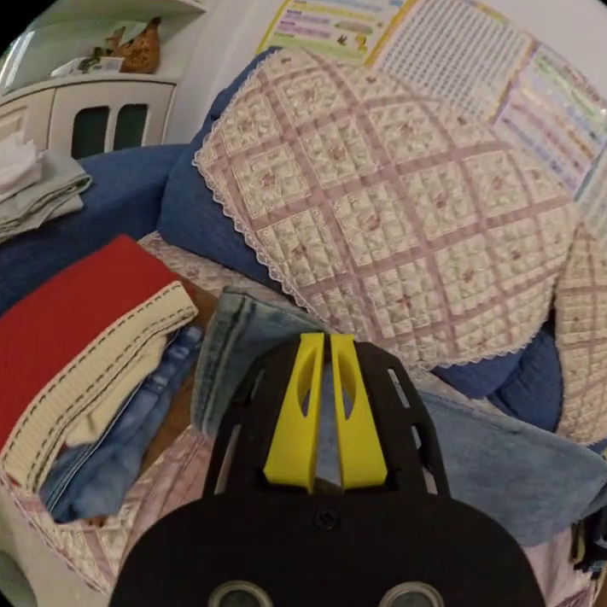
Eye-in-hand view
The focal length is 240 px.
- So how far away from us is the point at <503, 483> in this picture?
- ~43.5 cm
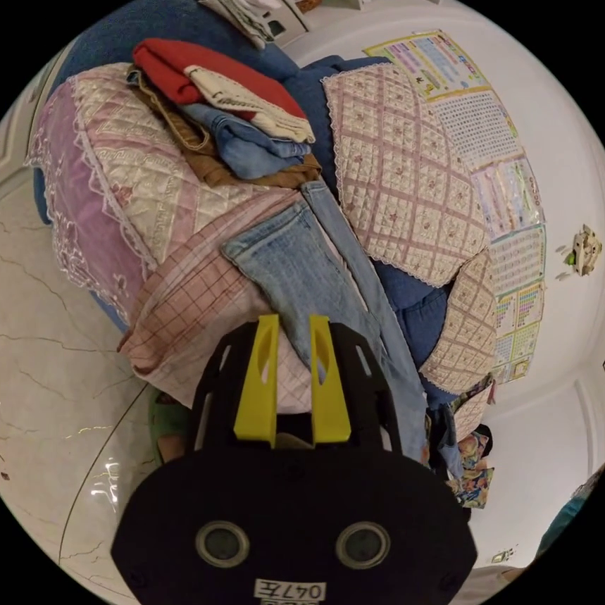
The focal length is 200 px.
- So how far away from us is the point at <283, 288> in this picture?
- ~31.2 cm
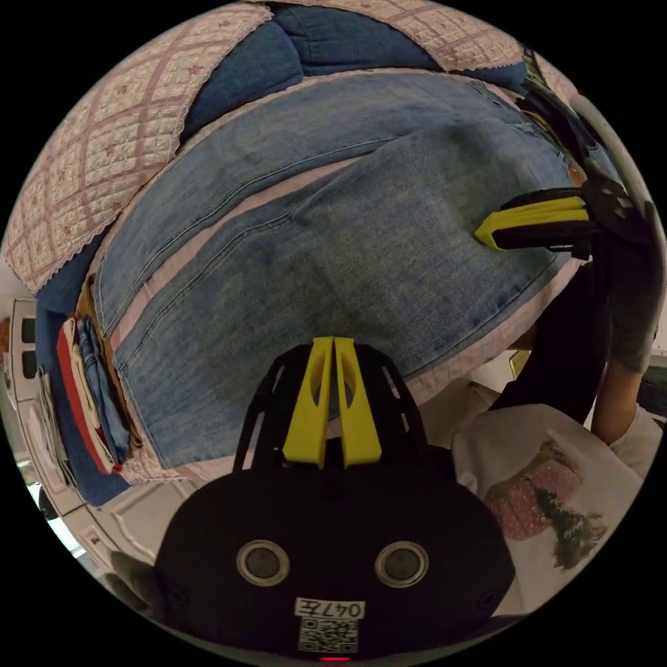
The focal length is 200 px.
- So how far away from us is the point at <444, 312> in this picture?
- ~21.7 cm
